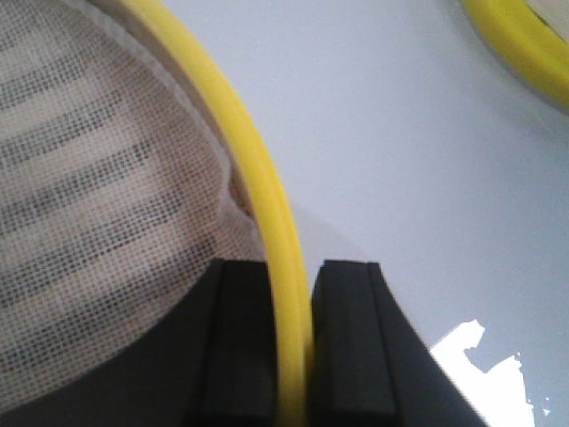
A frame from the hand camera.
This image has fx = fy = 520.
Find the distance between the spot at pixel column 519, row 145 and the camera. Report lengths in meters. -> 0.238m from the camera.
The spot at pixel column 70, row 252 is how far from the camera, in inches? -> Roughly 6.1in from the viewpoint.
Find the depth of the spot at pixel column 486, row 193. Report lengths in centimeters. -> It's roughly 23.1cm from the lens.
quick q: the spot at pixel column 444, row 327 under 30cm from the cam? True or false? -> True
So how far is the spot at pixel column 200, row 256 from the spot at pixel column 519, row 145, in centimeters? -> Close to 16.3cm.
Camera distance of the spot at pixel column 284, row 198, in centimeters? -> Roughly 10.1cm from the viewpoint.
